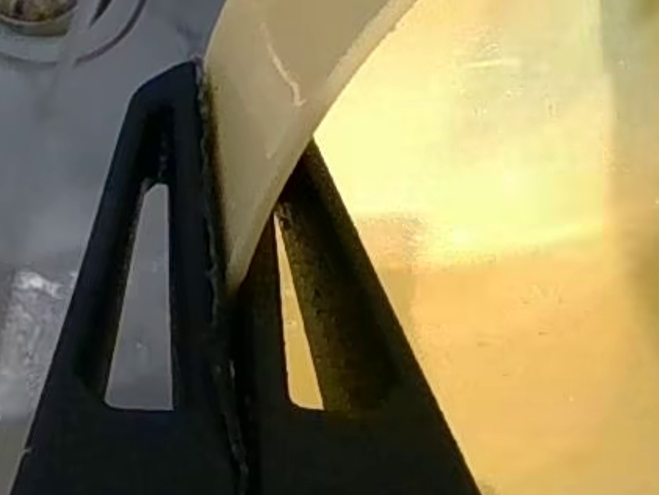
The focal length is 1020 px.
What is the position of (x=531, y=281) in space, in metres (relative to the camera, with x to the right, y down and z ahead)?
(0.035, 0.005, 0.196)

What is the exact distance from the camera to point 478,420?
7.40 inches

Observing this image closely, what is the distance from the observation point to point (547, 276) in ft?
0.65

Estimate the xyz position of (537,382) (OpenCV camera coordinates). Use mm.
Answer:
(35, 23, 192)

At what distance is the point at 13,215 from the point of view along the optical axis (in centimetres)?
44.4

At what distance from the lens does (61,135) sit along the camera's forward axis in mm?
460

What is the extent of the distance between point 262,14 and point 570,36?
7.5cm

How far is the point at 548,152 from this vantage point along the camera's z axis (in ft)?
0.62

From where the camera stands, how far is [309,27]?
109 mm

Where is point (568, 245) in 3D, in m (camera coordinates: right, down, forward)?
(0.041, -0.001, 0.197)

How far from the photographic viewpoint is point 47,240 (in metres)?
0.45

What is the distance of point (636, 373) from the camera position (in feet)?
0.63

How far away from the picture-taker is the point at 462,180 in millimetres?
190

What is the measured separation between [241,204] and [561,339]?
3.98 inches
